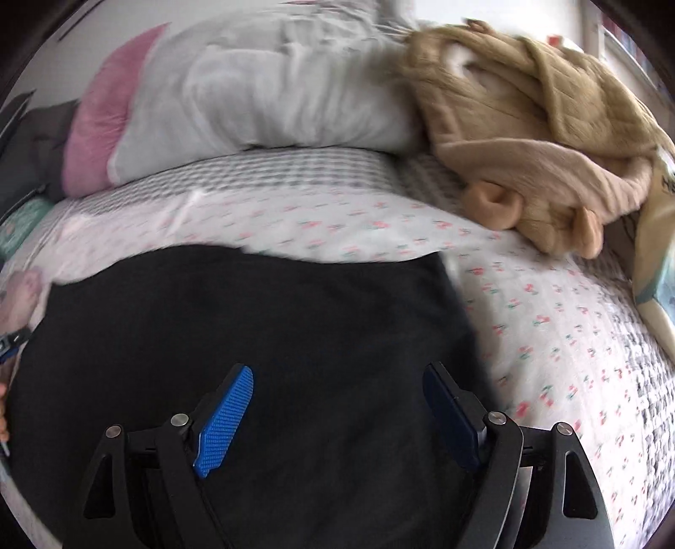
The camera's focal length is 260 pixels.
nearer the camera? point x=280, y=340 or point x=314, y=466 Point x=314, y=466.
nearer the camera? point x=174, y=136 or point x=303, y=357 Point x=303, y=357.
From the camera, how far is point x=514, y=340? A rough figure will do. 7 in.
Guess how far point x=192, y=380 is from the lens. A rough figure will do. 7 in.
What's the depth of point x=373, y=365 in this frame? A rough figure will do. 7 in.
